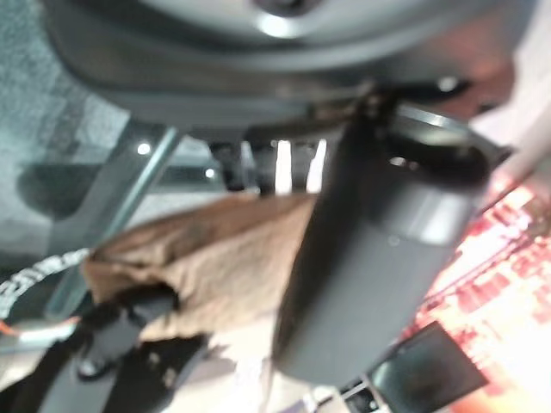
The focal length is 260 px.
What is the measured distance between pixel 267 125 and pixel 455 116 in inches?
1.85

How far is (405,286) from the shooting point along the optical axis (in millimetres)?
63

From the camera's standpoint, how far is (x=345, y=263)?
0.064 m

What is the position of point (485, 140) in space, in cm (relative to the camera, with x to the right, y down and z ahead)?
(4.9, -1.8, 6.4)

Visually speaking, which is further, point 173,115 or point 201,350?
point 201,350

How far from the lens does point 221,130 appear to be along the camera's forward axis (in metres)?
0.076

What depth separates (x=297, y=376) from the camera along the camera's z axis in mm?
88

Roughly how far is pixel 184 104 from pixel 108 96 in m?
0.015

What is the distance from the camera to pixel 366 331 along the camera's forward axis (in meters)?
0.070

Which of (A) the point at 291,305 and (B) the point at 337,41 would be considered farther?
(A) the point at 291,305

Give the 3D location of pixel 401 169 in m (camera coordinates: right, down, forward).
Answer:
(0.023, -0.009, 0.053)

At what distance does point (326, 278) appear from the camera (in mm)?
68

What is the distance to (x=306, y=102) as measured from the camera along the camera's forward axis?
64 mm

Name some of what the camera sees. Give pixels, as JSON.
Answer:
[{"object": "cloth", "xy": [215, 250]}]

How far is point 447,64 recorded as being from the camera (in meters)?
0.052

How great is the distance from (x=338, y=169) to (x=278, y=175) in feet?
0.336

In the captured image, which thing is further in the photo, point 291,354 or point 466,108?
point 291,354
